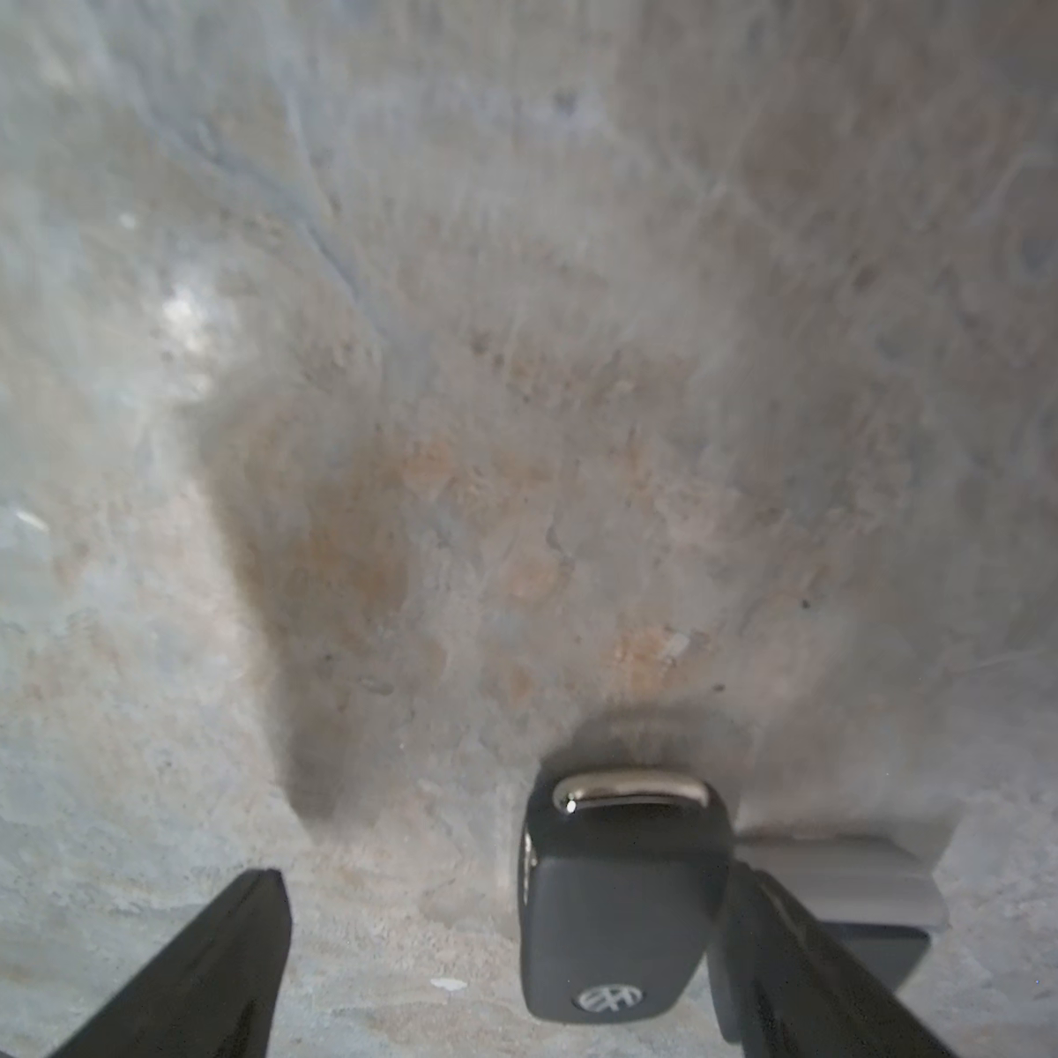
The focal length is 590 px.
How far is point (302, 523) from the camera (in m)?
0.07
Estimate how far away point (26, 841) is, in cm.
10.1
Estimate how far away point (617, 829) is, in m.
0.08
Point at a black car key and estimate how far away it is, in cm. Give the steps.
Location: (626, 853)
Endpoints: (518, 896), (723, 896)
Size in pixels = 723 − 518 = 205 px
Real size ≈ 3.1 cm
Distance from the camera = focal length × real size / size in pixels = 590 × 3.1 / 205 = 8.9 cm
